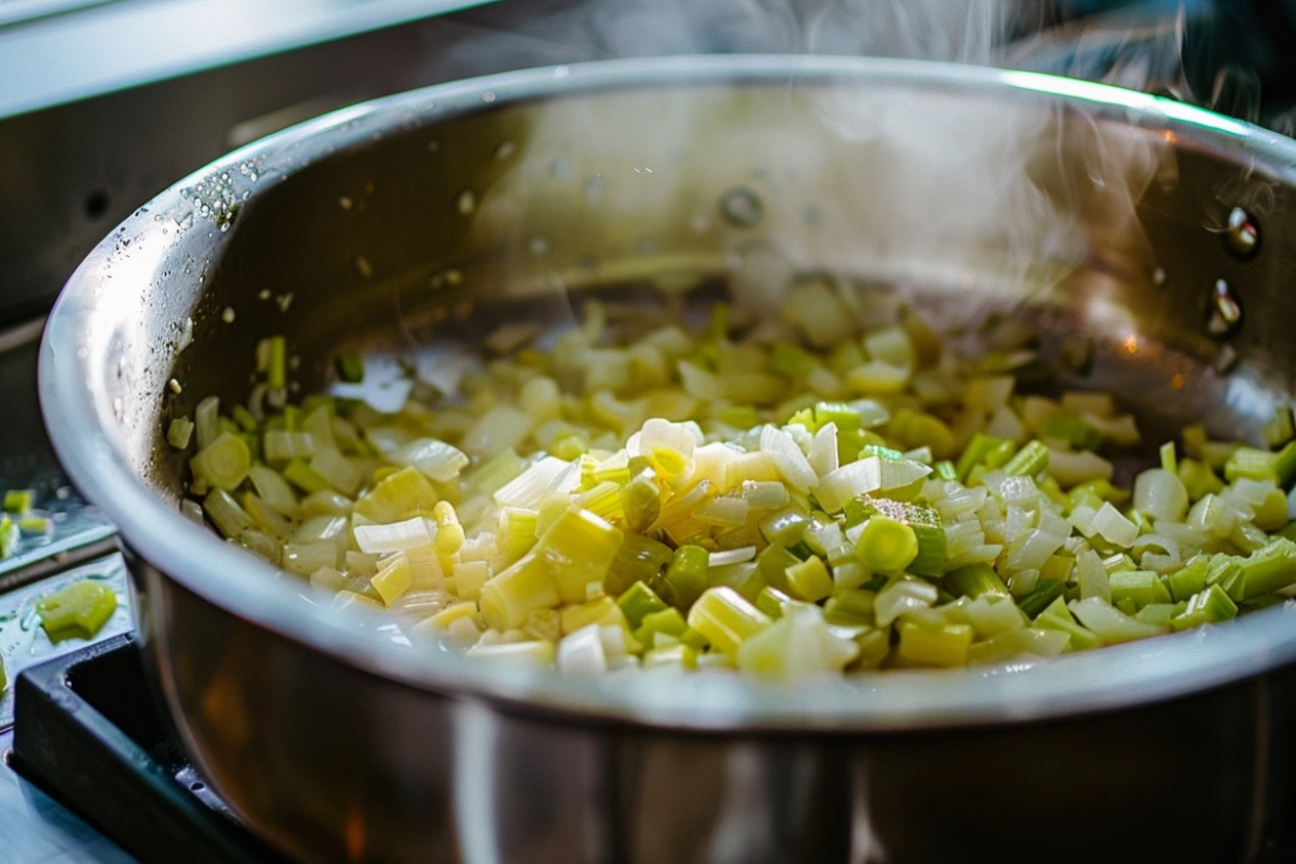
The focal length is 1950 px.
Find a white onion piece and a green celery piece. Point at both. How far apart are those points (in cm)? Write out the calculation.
White onion piece: pixel (395, 535), depth ≈ 40.8 cm
Green celery piece: pixel (920, 531), depth ≈ 37.8 cm
Difference across the image ≈ 10.6 cm
Depth difference = 40.8 − 37.8 = 3.0 cm
Total distance = √(difference across the image² + depth difference²) = √(10.6² + 3.0²) = 11.0 cm
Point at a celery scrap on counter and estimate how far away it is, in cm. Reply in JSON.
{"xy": [77, 609], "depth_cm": 40.0}
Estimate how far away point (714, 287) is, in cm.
52.8
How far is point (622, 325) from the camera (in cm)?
52.2
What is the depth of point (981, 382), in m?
0.500
